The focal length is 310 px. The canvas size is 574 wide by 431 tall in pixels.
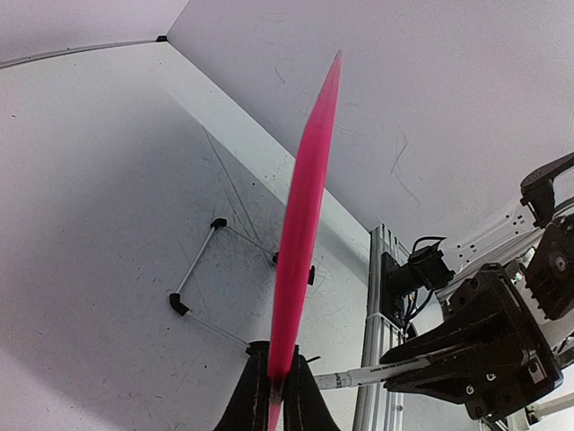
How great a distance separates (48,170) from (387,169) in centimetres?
66.7

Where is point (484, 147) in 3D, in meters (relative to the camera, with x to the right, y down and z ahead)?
(0.483, -0.146, 0.598)

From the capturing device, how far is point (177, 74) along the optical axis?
1.902ft

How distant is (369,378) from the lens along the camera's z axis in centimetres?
13.5

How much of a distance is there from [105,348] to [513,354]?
30.2 centimetres

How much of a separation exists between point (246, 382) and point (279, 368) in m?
0.010

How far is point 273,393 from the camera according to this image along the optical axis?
0.076m

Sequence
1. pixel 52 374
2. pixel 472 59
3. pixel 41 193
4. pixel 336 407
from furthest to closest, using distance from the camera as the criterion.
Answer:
pixel 472 59 → pixel 336 407 → pixel 41 193 → pixel 52 374

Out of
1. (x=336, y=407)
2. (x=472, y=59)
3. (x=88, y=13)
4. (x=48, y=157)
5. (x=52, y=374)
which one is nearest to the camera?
(x=52, y=374)

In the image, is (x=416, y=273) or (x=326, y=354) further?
(x=416, y=273)

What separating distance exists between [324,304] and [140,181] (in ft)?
1.073

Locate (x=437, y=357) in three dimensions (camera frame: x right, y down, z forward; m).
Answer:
(0.087, 0.081, 0.139)

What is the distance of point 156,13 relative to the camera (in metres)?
0.552

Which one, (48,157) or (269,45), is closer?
(48,157)

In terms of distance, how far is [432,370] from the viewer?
0.429 ft

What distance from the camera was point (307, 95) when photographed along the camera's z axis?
0.663 meters

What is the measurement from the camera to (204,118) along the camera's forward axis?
21.65 inches

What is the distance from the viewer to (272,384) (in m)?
0.076

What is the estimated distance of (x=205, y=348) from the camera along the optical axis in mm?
290

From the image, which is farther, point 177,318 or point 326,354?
point 326,354

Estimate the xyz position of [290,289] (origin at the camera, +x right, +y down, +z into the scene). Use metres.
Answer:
(0.002, 0.015, 0.058)

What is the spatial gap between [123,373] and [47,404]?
77 millimetres

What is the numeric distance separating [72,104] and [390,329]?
65.4 cm
